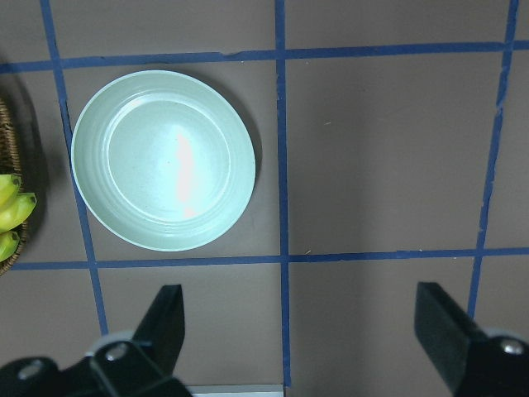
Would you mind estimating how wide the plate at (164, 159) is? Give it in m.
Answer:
0.196 meters
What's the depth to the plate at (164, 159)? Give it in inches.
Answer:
17.1 inches
